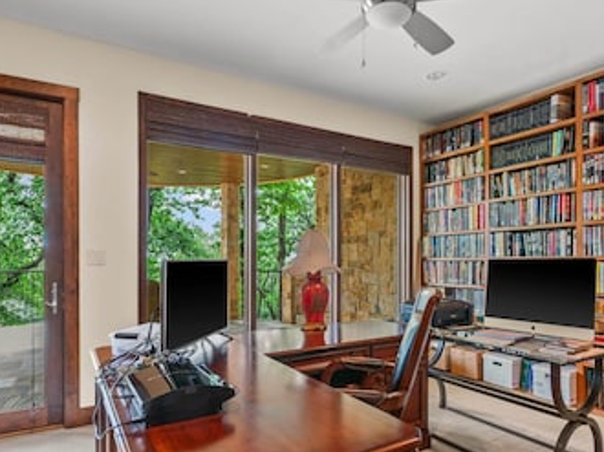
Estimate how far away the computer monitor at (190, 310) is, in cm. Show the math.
Edge pixels: (177, 259), (177, 350)
Real size ≈ 37.3 cm
Size in the image = 350 - 259 = 91 px
Focal length ≈ 440 px
Depth = focal length · real size / size in the image = 440 · 37.3 / 91 = 180.4 cm
